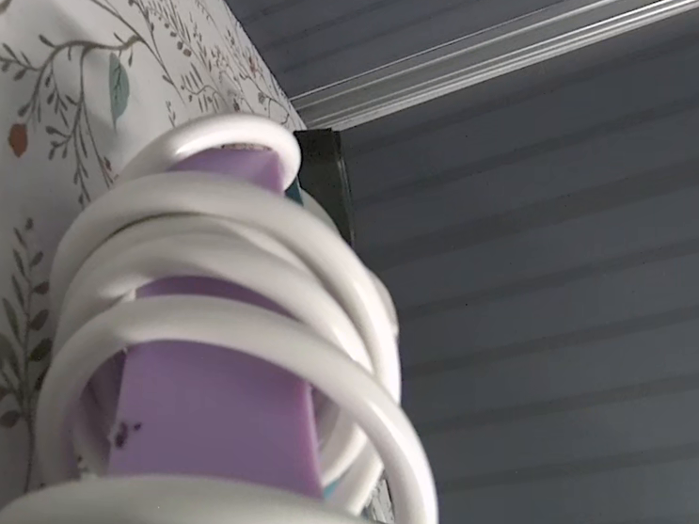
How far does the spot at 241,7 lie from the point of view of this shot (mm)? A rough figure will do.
514mm
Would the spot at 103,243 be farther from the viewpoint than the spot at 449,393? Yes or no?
no
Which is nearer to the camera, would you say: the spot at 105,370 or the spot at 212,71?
the spot at 105,370
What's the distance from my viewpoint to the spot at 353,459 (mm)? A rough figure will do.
116mm
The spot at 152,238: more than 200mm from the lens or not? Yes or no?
no
